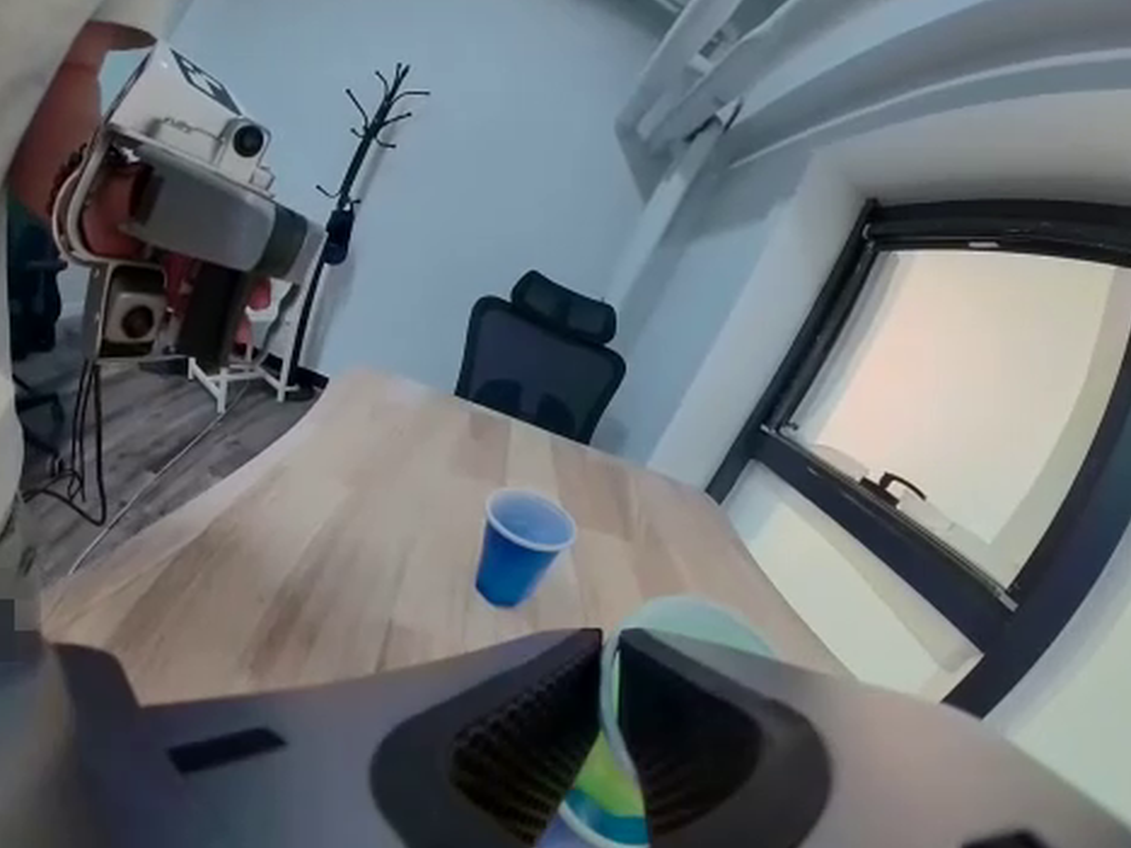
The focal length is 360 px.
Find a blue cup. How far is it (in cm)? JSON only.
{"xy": [530, 527], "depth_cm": 29.0}
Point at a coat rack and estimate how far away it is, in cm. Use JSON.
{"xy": [337, 230], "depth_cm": 131.0}
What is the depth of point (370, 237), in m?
1.495
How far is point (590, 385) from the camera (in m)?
1.159
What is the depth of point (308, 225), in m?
0.092
